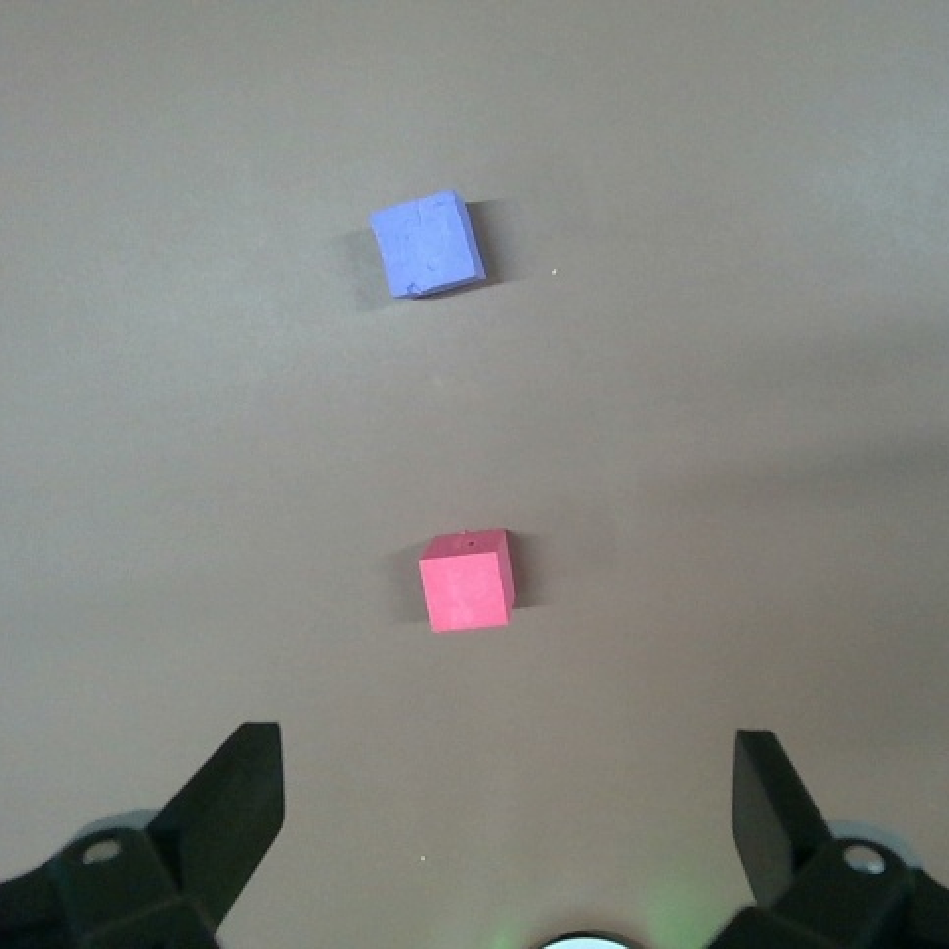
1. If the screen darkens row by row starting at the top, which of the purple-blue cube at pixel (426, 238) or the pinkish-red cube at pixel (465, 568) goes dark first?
the purple-blue cube
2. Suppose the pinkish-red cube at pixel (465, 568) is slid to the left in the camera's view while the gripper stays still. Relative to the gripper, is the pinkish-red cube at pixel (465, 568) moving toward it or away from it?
away from it
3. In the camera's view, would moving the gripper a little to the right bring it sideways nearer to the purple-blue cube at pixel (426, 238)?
no
